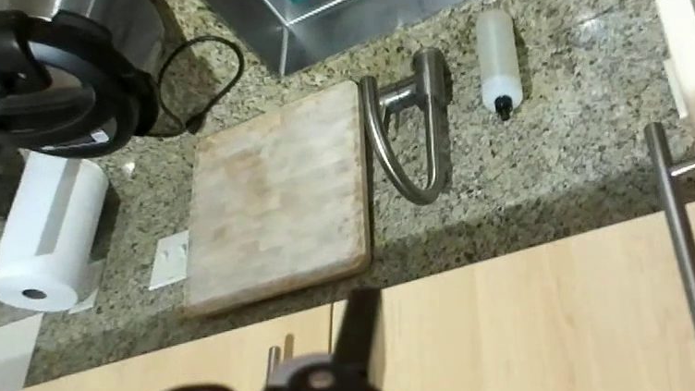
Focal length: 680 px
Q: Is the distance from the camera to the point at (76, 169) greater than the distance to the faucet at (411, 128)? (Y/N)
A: Y
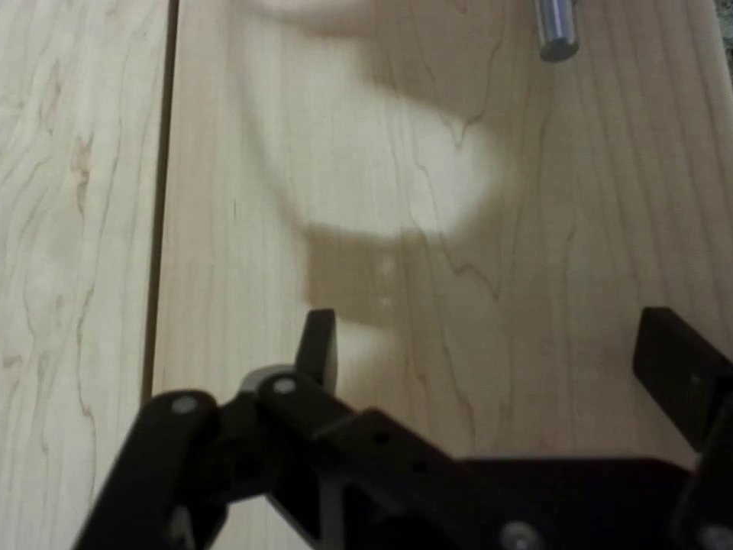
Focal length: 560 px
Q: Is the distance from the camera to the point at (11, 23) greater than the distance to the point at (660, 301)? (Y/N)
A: Y
